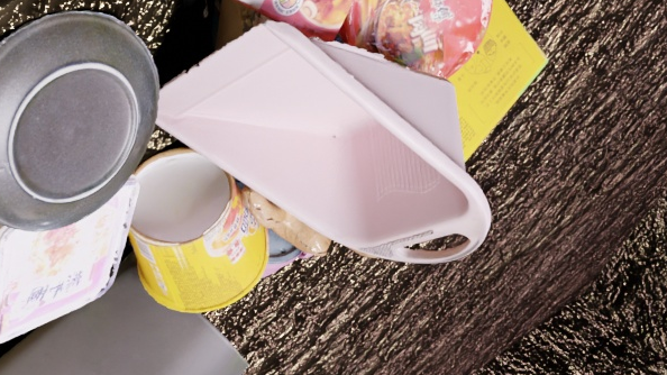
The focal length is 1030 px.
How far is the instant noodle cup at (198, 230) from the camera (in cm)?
98.9
